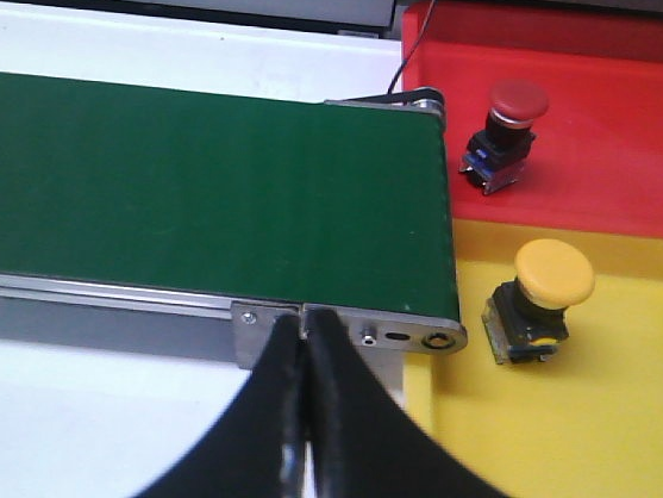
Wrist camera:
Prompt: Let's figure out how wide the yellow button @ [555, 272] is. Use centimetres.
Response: 3.6cm

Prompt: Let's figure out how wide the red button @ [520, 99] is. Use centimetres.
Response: 3.5cm

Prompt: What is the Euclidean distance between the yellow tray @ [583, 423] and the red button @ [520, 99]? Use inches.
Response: 7.5in

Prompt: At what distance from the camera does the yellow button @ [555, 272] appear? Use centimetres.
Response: 28.7cm

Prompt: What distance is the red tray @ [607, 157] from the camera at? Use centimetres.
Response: 44.6cm

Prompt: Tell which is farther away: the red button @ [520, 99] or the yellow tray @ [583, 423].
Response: the red button

